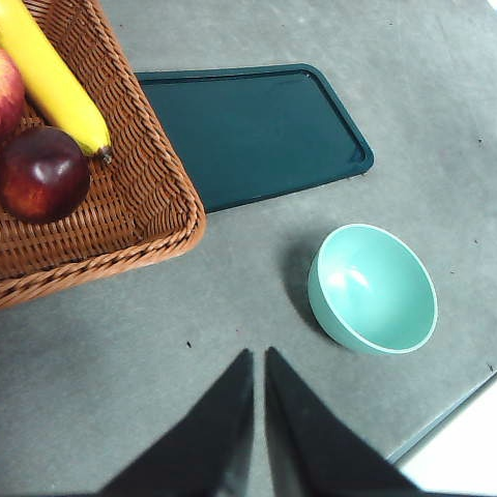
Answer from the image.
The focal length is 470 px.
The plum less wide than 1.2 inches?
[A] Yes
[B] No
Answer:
[B] No
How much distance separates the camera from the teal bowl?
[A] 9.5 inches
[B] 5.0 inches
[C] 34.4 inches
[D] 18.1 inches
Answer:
[D] 18.1 inches
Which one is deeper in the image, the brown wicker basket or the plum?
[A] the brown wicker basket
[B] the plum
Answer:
[A] the brown wicker basket
